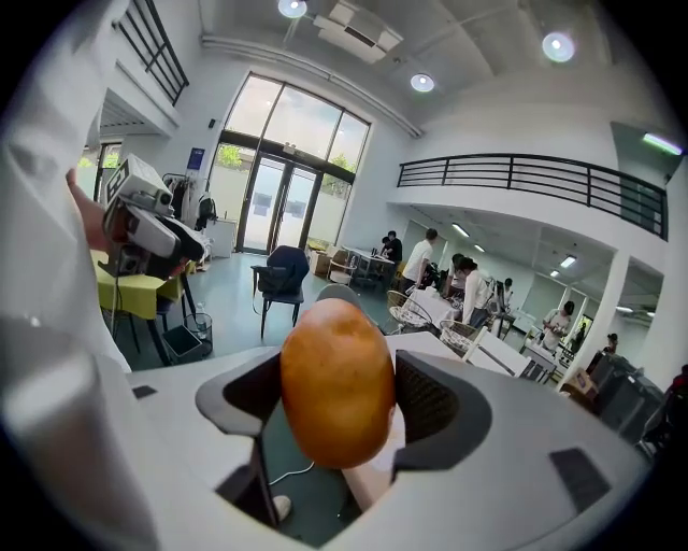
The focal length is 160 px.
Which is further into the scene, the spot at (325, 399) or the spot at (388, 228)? the spot at (388, 228)
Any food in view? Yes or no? yes
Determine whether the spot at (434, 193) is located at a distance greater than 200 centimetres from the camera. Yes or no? yes
